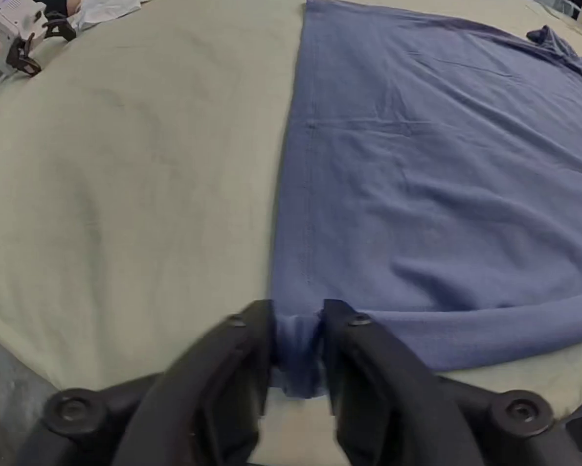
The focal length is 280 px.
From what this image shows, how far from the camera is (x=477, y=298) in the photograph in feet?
0.446

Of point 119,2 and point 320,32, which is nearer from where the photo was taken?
point 320,32

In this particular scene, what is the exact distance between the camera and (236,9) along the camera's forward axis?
32.4 centimetres

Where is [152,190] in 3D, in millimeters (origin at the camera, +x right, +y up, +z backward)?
(-98, 27, -180)

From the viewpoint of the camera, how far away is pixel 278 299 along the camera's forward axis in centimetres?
14.5

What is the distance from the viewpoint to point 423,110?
20.1 centimetres

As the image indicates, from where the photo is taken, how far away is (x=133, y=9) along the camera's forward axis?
37.7 cm

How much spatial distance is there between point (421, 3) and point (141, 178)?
0.537 meters

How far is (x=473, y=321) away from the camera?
130 mm

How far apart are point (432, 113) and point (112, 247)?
0.874ft

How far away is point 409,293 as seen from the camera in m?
0.144

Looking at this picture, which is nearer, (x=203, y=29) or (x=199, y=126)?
(x=199, y=126)

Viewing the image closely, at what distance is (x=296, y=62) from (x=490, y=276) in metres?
0.253

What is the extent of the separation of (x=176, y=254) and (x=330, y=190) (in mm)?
103

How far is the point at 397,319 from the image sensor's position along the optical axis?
135 millimetres

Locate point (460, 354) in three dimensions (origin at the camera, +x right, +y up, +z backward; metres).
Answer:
(0.090, -0.070, -0.125)

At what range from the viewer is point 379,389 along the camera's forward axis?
0.215 ft

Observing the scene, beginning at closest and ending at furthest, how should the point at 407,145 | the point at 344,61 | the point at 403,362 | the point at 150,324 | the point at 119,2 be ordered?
the point at 403,362 < the point at 150,324 < the point at 407,145 < the point at 344,61 < the point at 119,2

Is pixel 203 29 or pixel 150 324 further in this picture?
pixel 203 29

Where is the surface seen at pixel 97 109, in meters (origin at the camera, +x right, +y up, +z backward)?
(-0.207, 0.119, -0.226)

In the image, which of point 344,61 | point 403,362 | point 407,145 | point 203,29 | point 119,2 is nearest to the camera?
point 403,362

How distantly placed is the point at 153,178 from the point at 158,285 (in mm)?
80

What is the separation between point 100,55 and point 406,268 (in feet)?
1.536
